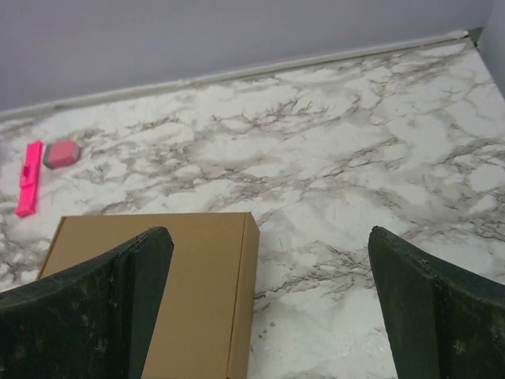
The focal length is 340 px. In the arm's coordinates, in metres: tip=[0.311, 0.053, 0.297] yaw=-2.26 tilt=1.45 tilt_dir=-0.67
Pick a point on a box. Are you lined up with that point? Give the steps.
Box: at (200, 341)
Where the gripper would land if lowered straight down: (320, 343)
Gap right in the picture: about -0.117 m
Gap up in the picture: about -0.004 m
Picture right, in the arm's axes = (cos(yaw), sin(yaw)) = (cos(-2.26), sin(-2.26)) = (-0.636, -0.772)
Picture up, in the arm's axes = (-sin(yaw), cos(yaw)) = (0.772, -0.636)
Move = gap right * picture right + gap up * picture up = -0.117 * (-0.636, -0.772) + (-0.004) * (0.772, -0.636) = (0.071, 0.093) m
New position = tip + move = (0.311, 0.053) + (0.071, 0.093) = (0.382, 0.146) m
Length of the move = sqrt(0.071^2 + 0.093^2) = 0.117 m
Lined up (within 0.02 m)? 0.117 >= 0.02, so no
